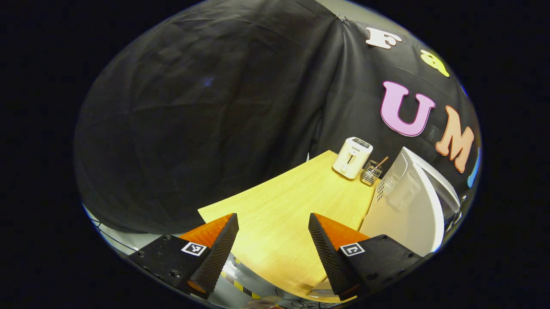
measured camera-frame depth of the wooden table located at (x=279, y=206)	33.5 cm
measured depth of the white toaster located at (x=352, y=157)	47.1 cm
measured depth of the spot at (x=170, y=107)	26.2 cm
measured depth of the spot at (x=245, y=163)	57.0 cm
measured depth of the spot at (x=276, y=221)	28.9 cm
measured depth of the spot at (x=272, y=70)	41.2 cm
